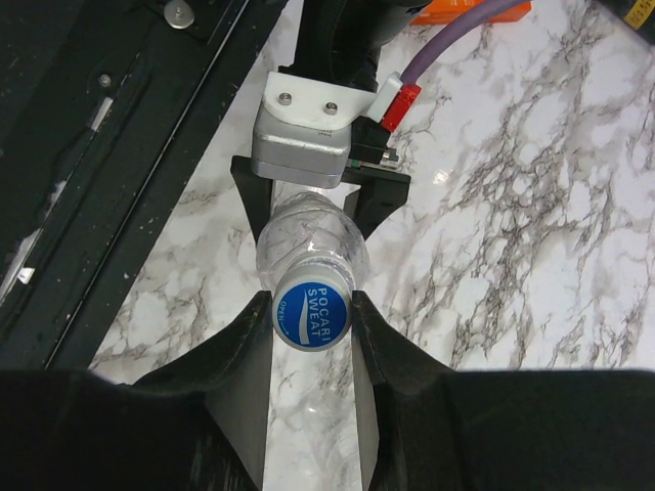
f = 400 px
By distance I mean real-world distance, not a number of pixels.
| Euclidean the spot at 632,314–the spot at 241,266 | 55.9 cm |
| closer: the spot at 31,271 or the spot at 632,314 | the spot at 31,271 |
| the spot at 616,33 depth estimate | 55.5 cm |
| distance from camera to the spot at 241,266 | 43.7 cm |
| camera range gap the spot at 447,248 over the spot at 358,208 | 24.0 cm |
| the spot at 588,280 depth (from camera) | 55.4 cm |
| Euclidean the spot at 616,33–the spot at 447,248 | 39.7 cm |
